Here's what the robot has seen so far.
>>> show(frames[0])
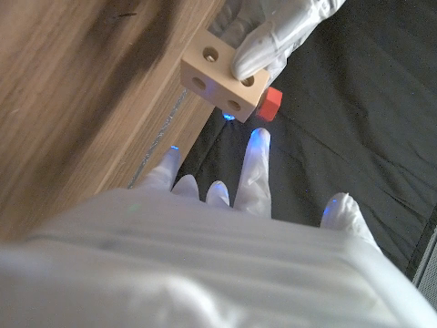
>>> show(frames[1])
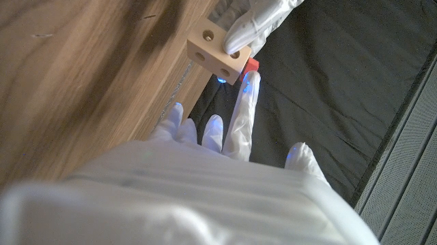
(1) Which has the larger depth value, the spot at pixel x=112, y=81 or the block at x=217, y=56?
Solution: The spot at pixel x=112, y=81.
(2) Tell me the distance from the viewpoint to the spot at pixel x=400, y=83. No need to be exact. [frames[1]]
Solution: 687 millimeters.
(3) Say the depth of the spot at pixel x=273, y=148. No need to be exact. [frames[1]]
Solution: 652 millimeters.
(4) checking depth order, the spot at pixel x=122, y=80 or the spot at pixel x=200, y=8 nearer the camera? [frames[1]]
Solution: The spot at pixel x=122, y=80.
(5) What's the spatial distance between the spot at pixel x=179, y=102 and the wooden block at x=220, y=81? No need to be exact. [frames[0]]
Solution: 257 millimeters.
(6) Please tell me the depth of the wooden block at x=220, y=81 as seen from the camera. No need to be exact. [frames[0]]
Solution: 143 millimeters.
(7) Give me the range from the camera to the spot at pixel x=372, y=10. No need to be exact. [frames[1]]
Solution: 677 millimeters.
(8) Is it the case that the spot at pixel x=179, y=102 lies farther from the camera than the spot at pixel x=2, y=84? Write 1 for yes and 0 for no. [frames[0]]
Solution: 1
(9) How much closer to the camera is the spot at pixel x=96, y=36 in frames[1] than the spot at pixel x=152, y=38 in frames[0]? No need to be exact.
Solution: 86 millimeters.
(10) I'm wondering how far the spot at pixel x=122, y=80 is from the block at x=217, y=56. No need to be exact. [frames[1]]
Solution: 156 millimeters.
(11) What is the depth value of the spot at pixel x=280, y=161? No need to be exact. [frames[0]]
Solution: 628 millimeters.
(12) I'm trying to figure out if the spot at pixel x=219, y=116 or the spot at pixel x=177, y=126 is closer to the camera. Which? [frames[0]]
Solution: The spot at pixel x=177, y=126.
